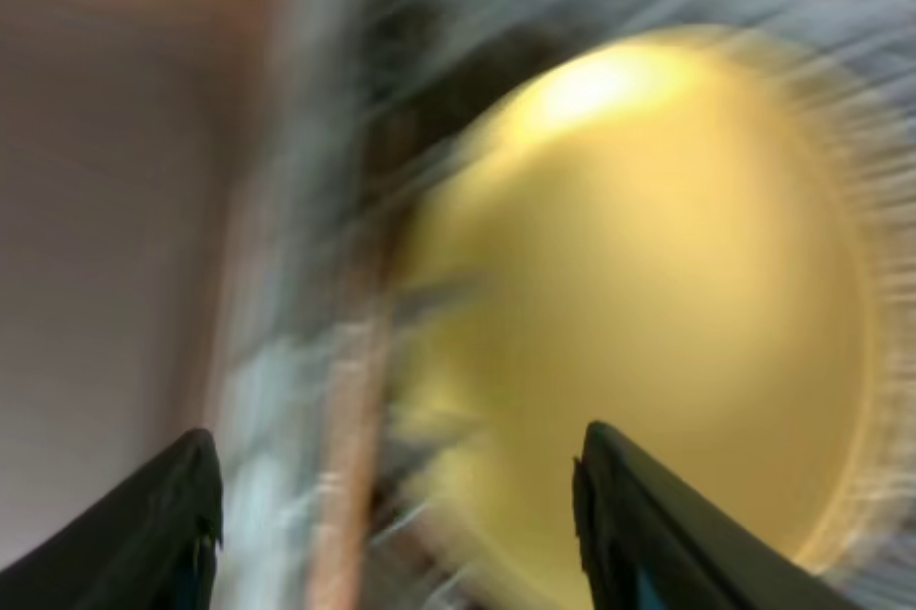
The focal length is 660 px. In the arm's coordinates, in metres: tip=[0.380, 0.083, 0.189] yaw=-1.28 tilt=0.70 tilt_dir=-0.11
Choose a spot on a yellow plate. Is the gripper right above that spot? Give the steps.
Yellow plate: pixel (649, 220)
Going straight down, the gripper lands at: (245, 417)
Gap right in the picture ≈ 0.178 m
Gap up in the picture ≈ 0.089 m
Picture right, in the arm's axes = (cos(yaw), sin(yaw)) = (cos(-1.28), sin(-1.28)) = (0.287, -0.958)
Picture up, in the arm's axes = (-sin(yaw), cos(yaw)) = (0.958, 0.287)
Move = gap right * picture right + gap up * picture up = 0.178 * (0.287, -0.958) + 0.089 * (0.958, 0.287) = (0.136, -0.145) m
New position = tip + move = (0.380, 0.083) + (0.136, -0.145) = (0.516, -0.062) m
Length of the move = sqrt(0.136^2 + (-0.145)^2) = 0.199 m
Lined up (within 0.02 m)? 0.199 >= 0.02, so no
